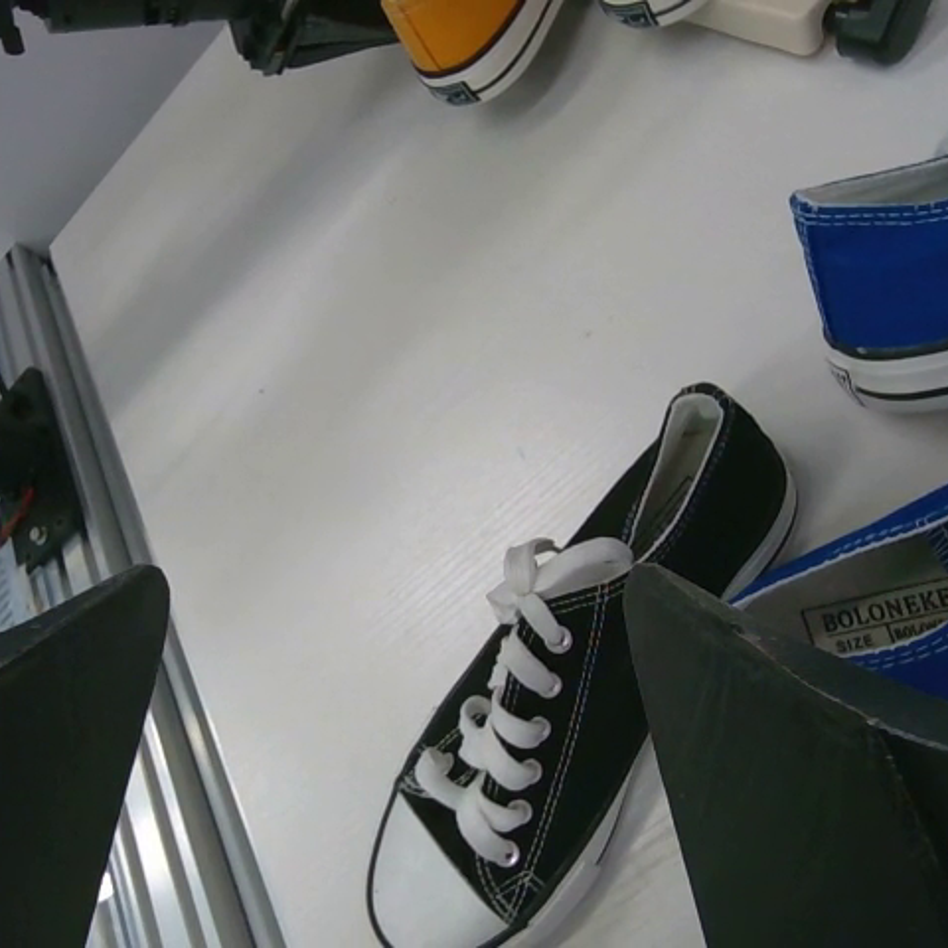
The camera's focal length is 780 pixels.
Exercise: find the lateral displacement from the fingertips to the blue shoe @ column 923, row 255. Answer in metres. 0.161 metres right.
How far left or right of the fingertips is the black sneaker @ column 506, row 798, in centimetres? 3.8 centimetres right.
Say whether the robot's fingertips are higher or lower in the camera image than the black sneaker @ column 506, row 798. Higher.
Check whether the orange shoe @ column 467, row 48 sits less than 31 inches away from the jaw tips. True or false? True.
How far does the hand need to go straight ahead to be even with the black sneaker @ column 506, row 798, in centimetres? 1.0 centimetres.
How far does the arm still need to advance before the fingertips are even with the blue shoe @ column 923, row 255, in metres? 0.123 metres.
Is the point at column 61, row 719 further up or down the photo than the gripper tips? Down.
